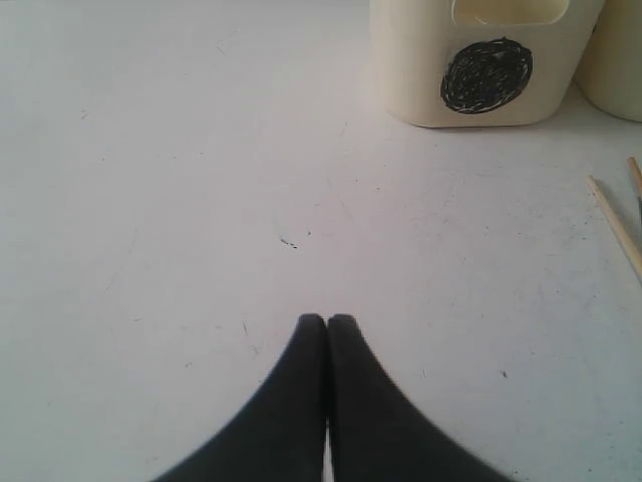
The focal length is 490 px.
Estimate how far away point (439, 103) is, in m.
0.397
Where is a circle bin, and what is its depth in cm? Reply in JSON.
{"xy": [487, 65], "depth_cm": 37.3}
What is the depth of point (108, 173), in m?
0.376
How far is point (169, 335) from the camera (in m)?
0.267
